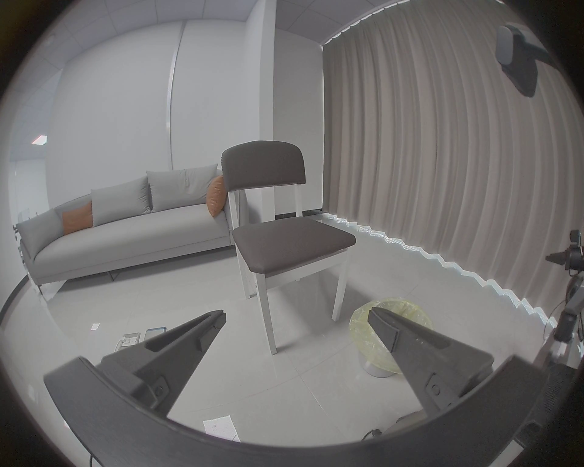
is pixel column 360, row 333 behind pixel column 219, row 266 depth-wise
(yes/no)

No.

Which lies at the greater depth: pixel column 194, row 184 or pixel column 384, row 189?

Pixel column 384, row 189.

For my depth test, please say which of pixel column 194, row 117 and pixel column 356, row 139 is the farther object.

Pixel column 356, row 139.

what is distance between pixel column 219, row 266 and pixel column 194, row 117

162cm.

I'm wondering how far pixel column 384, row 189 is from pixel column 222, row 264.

175cm.

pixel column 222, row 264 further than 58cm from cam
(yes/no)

Yes.

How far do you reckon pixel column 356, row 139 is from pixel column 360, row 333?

198cm.

